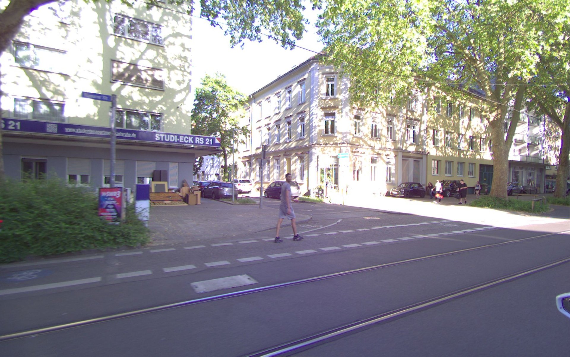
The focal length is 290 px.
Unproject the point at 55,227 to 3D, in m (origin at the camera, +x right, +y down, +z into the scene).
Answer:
(-4.91, 0.95, 6.21)

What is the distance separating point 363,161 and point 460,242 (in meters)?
21.6

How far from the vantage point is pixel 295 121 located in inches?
1199

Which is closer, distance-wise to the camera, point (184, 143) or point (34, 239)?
point (34, 239)

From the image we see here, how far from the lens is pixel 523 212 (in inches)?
664

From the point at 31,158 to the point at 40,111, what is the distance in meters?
6.39

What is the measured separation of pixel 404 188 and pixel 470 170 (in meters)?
17.7

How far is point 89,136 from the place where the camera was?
52.0 feet

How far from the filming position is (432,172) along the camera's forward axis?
34.7 metres

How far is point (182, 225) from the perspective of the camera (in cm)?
1021

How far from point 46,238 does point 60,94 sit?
14.2 meters

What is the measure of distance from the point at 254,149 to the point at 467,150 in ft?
91.1

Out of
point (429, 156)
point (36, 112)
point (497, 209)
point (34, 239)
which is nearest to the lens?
point (34, 239)

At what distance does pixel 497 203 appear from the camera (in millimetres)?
19758

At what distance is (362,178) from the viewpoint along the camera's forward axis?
28677 millimetres

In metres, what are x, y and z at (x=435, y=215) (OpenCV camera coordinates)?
(7.07, 1.60, 13.96)

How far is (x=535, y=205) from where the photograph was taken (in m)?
18.5

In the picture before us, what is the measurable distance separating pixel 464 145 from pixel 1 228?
43226 mm

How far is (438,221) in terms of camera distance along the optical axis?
1175 cm

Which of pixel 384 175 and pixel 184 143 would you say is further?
pixel 384 175

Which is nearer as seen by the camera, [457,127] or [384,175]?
[384,175]

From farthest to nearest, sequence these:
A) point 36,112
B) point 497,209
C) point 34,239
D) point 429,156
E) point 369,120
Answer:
point 429,156
point 369,120
point 497,209
point 36,112
point 34,239

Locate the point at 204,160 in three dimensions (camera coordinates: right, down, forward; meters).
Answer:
(-17.04, -3.96, 59.95)
